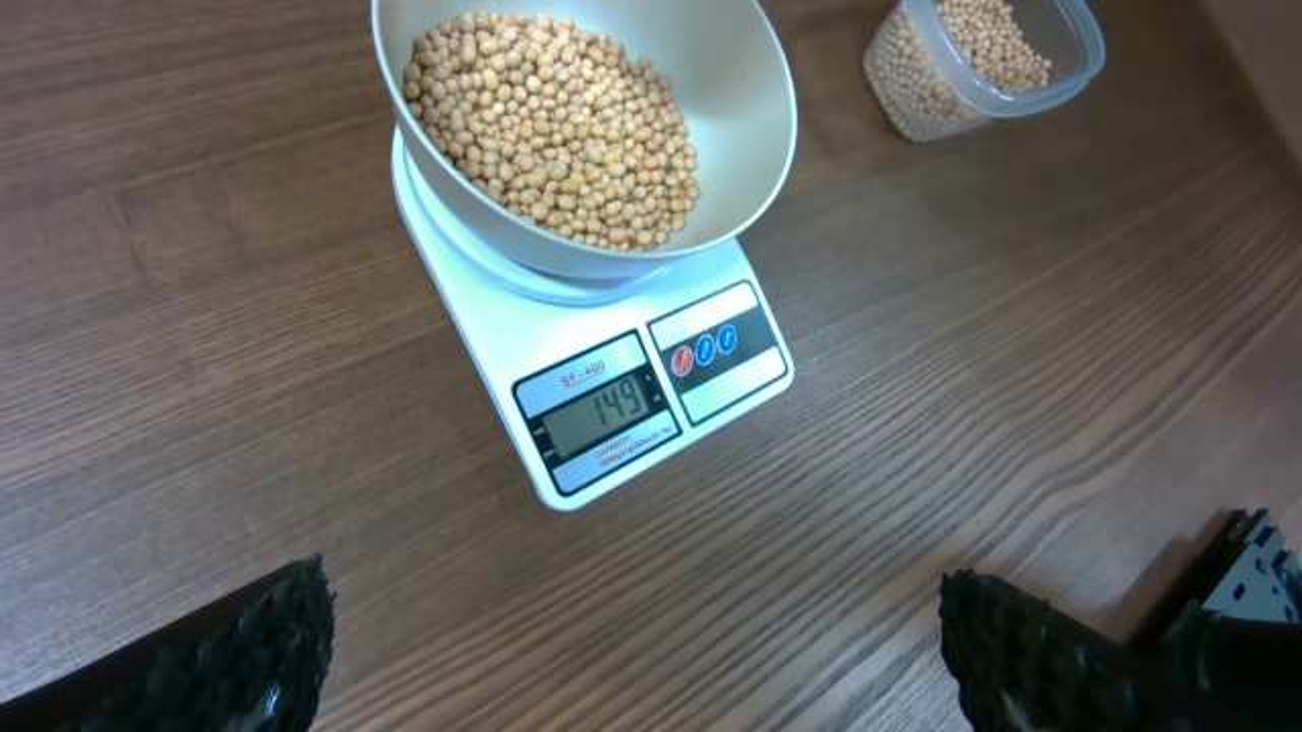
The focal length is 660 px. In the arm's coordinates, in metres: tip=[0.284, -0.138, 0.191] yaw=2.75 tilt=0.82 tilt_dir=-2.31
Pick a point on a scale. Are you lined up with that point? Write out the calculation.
Scale: at (621, 362)
Spot straight below the gripper: (481, 579)
Offset right in the picture ~ 0.053 m
Offset up in the picture ~ 0.097 m
Picture right, in the arm's axes = (cos(yaw), sin(yaw)) = (cos(2.75), sin(2.75)) = (-0.924, 0.382)
Picture up, in the arm's axes = (-sin(yaw), cos(yaw)) = (-0.382, -0.924)
Move = offset right * picture right + offset up * picture up = 0.053 * (-0.924, 0.382) + 0.097 * (-0.382, -0.924) = (-0.086, -0.069) m
New position = tip + move = (0.284, -0.138) + (-0.086, -0.069) = (0.198, -0.207) m
Length of the move = sqrt((-0.086)**2 + (-0.069)**2) = 0.110 m
Lined up (within 0.02 m)? 0.110 >= 0.02, so no
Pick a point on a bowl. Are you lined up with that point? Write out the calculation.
Bowl: at (706, 41)
Spot straight below the gripper: (481, 579)
Offset right in the picture ~ 0.072 m
Offset up in the picture ~ 0.239 m
Picture right, in the arm's axes = (cos(yaw), sin(yaw)) = (cos(2.75), sin(2.75)) = (-0.924, 0.382)
Picture up, in the arm's axes = (-sin(yaw), cos(yaw)) = (-0.382, -0.924)
Move = offset right * picture right + offset up * picture up = 0.072 * (-0.924, 0.382) + 0.239 * (-0.382, -0.924) = (-0.158, -0.193) m
New position = tip + move = (0.284, -0.138) + (-0.158, -0.193) = (0.126, -0.331) m
Length of the move = sqrt((-0.158)**2 + (-0.193)**2) = 0.249 m
Lined up (within 0.02 m)? 0.249 >= 0.02, so no
